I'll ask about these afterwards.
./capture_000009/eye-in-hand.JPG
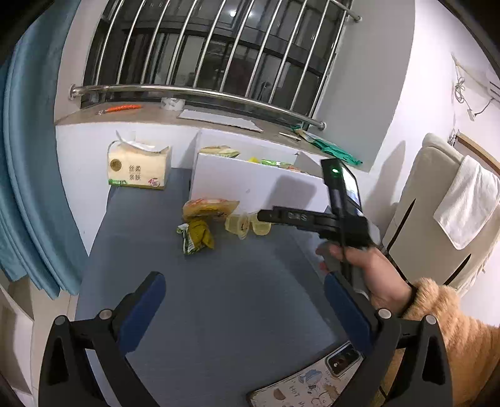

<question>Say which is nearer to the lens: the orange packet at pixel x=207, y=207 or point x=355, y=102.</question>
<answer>orange packet at pixel x=207, y=207</answer>
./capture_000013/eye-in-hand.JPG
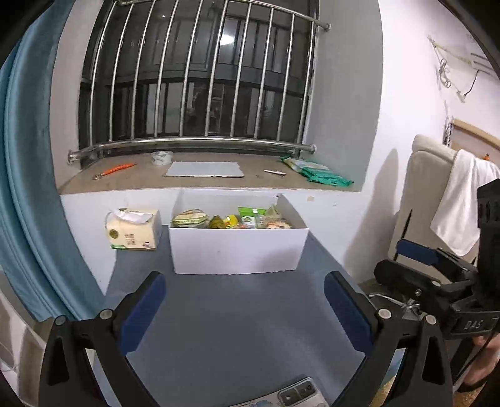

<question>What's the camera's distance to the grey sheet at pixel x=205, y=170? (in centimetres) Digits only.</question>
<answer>67.7</answer>
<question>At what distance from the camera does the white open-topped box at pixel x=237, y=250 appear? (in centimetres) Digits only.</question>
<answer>38.3</answer>
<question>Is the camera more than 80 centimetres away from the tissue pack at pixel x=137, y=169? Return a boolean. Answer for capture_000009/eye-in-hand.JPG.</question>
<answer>false</answer>
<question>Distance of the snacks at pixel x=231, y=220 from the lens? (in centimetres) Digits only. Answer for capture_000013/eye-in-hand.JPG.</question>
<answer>48.5</answer>
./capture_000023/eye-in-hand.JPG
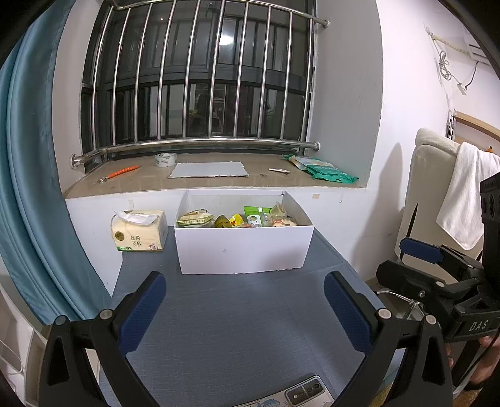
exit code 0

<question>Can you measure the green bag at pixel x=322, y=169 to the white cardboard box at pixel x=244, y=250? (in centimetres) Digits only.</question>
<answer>53.8</answer>
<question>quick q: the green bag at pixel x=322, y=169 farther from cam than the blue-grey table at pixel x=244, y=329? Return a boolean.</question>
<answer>true</answer>
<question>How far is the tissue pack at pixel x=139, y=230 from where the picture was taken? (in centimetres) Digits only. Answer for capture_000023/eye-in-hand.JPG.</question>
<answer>40.7</answer>
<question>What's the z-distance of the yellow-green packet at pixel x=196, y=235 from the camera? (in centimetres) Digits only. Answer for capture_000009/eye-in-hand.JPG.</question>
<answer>26.1</answer>
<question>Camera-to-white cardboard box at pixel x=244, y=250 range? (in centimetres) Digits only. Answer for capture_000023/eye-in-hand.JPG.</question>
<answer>38.5</answer>
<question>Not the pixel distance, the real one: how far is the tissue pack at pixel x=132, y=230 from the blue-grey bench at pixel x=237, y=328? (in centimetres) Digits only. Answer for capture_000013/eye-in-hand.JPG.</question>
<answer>32.0</answer>
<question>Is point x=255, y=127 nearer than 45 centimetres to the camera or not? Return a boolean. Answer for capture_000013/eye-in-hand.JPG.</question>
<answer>false</answer>
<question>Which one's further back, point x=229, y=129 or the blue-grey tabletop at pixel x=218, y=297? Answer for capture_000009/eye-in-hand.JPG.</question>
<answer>point x=229, y=129</answer>
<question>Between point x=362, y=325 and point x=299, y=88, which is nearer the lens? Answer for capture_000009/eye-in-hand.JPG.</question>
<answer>point x=362, y=325</answer>
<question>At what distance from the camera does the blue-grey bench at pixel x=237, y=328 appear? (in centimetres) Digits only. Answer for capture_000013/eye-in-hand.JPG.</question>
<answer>29.5</answer>
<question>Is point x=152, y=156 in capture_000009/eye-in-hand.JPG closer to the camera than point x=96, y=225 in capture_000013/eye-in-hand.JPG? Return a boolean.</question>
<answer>true</answer>
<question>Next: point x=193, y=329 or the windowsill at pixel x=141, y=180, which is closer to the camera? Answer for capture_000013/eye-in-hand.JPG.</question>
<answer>point x=193, y=329</answer>
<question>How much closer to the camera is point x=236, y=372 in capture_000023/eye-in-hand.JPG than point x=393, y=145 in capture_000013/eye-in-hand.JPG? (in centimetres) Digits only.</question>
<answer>43.1</answer>
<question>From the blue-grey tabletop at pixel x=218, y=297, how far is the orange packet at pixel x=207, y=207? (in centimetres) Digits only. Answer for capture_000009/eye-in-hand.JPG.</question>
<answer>12.2</answer>
